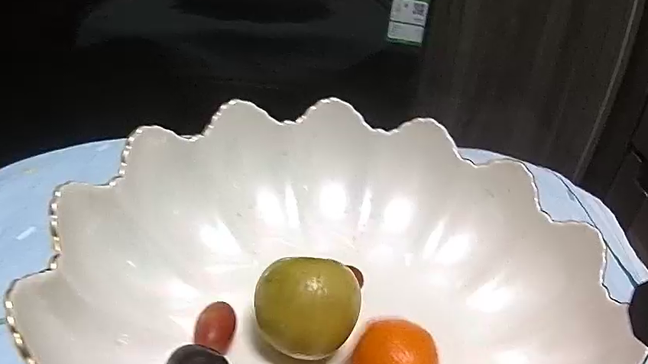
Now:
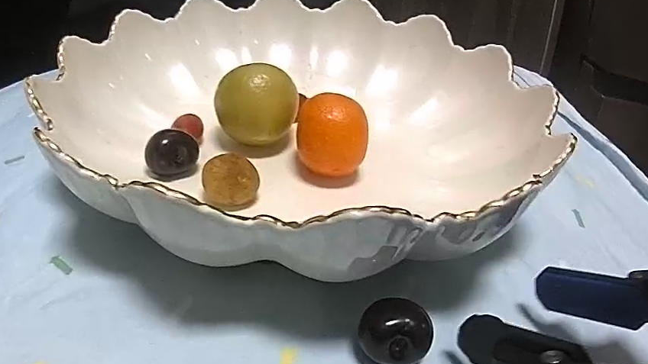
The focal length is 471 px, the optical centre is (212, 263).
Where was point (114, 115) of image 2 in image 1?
[124, 294]
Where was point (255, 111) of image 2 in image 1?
[306, 326]
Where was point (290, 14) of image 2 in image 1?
[348, 136]
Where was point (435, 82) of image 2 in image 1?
[509, 257]
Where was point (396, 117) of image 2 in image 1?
[460, 299]
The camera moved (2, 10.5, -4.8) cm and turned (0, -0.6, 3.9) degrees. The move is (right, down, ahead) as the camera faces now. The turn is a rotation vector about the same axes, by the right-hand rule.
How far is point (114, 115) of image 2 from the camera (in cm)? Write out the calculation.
Same point in image 1: (124, 294)
Lens distortion: too large to triangulate
Depth by eye ≈ 26.1 cm
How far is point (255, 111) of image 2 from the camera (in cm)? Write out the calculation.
Same point in image 1: (306, 326)
Lens distortion: too large to triangulate
Depth by eye ≈ 23.5 cm
